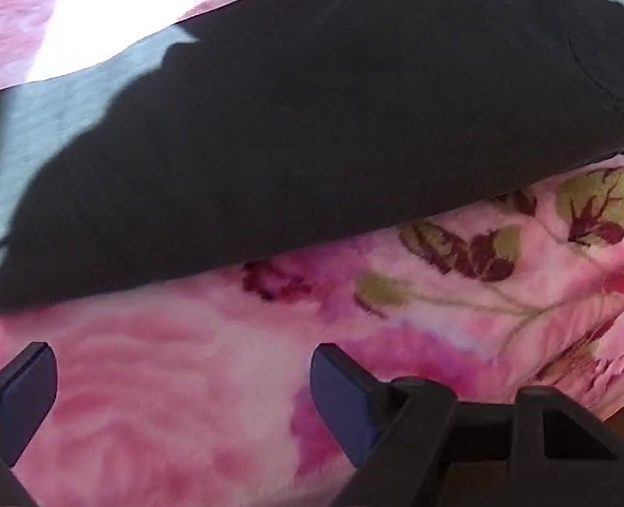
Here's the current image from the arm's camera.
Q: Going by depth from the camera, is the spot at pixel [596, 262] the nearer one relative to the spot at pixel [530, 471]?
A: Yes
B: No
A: B: No
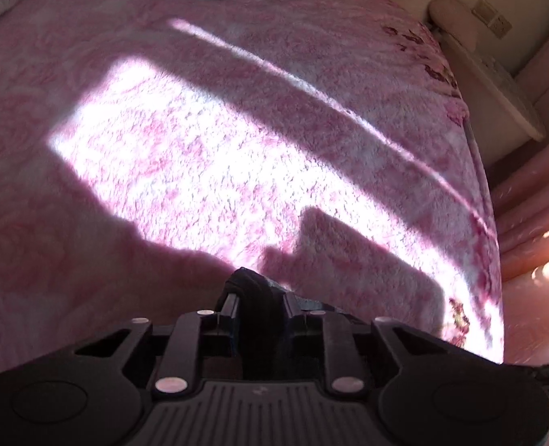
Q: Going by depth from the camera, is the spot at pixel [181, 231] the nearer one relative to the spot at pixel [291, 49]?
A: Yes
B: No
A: A: Yes
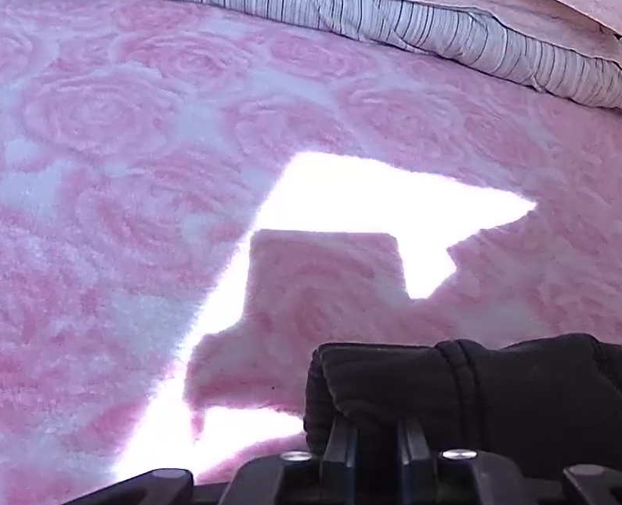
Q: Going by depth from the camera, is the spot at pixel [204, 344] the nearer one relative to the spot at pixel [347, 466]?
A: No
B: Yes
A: A: No
